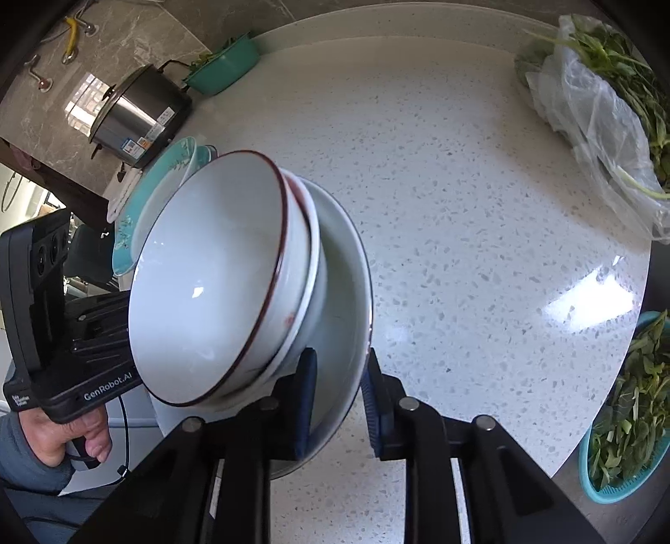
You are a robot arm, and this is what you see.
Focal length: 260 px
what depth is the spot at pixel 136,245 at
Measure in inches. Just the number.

11.0

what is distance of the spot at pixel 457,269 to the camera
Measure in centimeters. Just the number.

12.6

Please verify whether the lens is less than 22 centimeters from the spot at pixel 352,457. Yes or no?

Yes

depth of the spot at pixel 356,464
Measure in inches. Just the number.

4.6

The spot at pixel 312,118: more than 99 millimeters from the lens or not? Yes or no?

Yes

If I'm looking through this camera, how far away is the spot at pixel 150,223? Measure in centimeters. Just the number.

28.1

